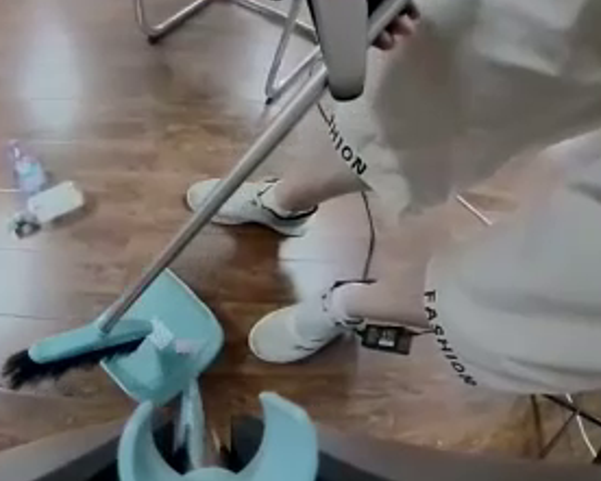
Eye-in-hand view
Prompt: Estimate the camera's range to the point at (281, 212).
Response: 72.4 cm

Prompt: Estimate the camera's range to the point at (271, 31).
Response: 109.3 cm

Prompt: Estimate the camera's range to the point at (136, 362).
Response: 59.6 cm

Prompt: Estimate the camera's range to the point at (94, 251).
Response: 66.0 cm

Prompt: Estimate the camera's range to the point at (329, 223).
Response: 88.0 cm

